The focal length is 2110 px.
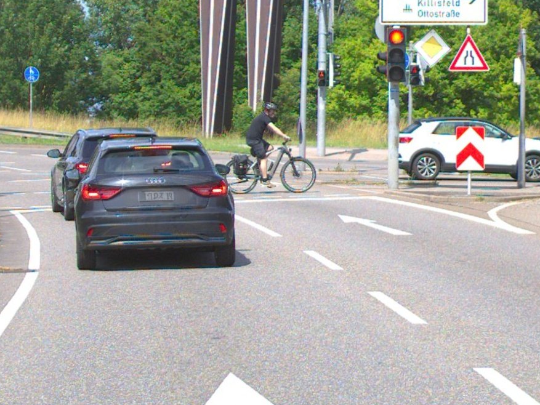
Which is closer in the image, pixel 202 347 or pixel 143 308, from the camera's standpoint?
pixel 202 347

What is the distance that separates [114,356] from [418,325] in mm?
2873

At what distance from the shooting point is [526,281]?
20.5 metres

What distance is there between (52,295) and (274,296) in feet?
6.66

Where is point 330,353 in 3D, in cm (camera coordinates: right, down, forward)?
(41, 101, 1424)

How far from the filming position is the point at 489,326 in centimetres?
1601

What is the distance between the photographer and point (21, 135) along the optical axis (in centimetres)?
7355

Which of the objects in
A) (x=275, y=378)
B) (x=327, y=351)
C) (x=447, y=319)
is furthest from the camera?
(x=447, y=319)

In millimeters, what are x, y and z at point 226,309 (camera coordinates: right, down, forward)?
(-364, 882, 17547)

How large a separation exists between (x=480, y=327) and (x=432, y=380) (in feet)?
10.7

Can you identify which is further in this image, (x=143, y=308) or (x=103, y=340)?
(x=143, y=308)

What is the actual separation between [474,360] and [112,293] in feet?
20.2

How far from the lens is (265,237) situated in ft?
89.9

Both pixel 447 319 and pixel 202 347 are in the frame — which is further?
pixel 447 319

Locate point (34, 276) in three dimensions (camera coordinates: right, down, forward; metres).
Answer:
(-2.42, 0.75, 21.66)

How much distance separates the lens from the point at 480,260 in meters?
23.2

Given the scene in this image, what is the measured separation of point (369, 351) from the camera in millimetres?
14292

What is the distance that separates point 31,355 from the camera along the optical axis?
14.2 metres

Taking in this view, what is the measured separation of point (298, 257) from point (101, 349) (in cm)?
924

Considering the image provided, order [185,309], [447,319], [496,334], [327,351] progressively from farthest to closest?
[185,309]
[447,319]
[496,334]
[327,351]

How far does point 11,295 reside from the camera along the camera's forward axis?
19209 mm

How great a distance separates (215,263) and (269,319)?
257 inches

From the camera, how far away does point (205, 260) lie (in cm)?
2346
